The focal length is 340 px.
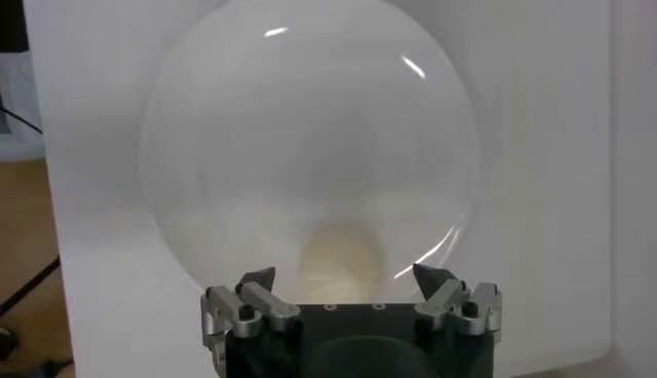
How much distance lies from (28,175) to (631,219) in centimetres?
131.6

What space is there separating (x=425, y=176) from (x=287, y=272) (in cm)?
16.9

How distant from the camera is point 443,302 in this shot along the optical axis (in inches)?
6.29

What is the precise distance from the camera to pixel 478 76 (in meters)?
0.359

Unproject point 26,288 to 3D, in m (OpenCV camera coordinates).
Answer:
(-0.757, 0.230, 0.831)

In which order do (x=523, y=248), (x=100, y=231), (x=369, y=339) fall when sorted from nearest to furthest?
1. (x=369, y=339)
2. (x=100, y=231)
3. (x=523, y=248)

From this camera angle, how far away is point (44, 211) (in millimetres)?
945

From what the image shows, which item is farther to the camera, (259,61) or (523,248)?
(523,248)

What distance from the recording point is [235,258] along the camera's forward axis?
322 mm

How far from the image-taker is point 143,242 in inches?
12.29

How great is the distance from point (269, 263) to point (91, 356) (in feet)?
0.602

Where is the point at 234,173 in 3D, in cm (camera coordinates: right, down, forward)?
(-9.0, -2.1, 31.6)

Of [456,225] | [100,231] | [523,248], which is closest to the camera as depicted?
[100,231]

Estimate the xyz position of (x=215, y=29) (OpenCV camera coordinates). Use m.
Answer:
(-0.100, -0.143, 0.290)

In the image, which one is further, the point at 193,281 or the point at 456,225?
the point at 456,225

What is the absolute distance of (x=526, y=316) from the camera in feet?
1.308

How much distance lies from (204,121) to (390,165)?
18.2cm

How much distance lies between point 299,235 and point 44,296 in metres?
1.051

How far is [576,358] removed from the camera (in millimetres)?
412

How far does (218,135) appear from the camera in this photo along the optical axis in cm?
30.9

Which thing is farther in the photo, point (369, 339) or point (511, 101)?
point (511, 101)

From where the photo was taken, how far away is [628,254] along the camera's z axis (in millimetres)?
405

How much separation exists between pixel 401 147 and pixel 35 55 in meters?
0.338
